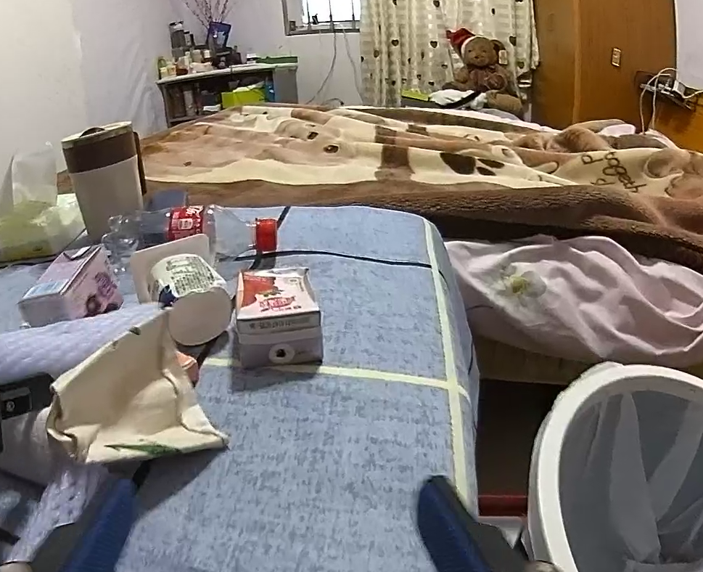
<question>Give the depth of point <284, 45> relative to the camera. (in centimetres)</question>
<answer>252.3 centimetres</answer>
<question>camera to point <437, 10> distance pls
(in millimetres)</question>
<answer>2259 millimetres</answer>
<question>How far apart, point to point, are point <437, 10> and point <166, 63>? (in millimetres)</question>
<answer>1599 millimetres</answer>
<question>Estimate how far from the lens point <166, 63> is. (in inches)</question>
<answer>89.1 inches</answer>
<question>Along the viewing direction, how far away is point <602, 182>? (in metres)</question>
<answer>0.897 metres</answer>
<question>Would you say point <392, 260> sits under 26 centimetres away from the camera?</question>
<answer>no</answer>
